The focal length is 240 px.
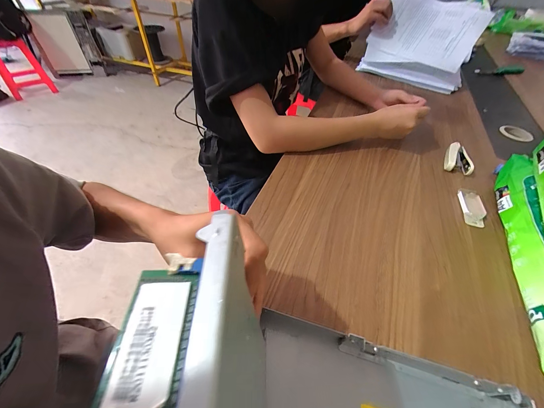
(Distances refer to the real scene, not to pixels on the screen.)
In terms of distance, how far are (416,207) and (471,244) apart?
0.091m

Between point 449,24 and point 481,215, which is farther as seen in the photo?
point 449,24

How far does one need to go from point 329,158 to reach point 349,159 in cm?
4.1

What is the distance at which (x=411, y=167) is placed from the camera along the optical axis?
0.488 meters

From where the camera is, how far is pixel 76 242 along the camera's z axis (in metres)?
0.302

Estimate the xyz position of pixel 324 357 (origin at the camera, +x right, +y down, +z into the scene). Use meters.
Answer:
(0.055, 0.159, 0.246)

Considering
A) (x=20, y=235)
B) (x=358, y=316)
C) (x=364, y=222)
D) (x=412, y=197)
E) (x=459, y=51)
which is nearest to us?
(x=20, y=235)

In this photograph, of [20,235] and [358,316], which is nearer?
[20,235]

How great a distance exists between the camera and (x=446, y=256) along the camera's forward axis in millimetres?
348

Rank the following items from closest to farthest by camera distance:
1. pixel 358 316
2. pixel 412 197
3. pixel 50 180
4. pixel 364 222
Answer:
pixel 50 180
pixel 358 316
pixel 364 222
pixel 412 197

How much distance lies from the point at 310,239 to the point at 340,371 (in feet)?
0.539

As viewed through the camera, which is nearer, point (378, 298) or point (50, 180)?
point (50, 180)

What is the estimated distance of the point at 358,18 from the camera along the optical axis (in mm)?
858

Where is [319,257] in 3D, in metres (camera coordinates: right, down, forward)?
(0.067, 0.075, 0.336)

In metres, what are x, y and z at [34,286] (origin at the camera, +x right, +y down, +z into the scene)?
(-0.218, 0.076, 0.218)

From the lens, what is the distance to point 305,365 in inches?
9.42

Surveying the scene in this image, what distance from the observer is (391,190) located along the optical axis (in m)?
0.435

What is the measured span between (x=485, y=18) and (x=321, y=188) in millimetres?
852

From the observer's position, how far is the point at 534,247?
322 mm

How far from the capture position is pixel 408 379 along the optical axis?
0.241 metres

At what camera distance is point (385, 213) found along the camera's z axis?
0.398m

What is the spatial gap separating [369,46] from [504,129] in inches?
20.21

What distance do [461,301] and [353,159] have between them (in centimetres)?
29.3
